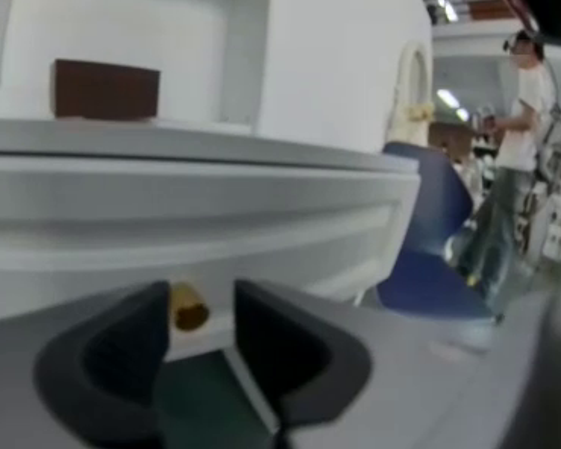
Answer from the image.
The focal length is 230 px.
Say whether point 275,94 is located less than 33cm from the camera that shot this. No
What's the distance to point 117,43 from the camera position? 0.373m
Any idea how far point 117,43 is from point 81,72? 0.334m
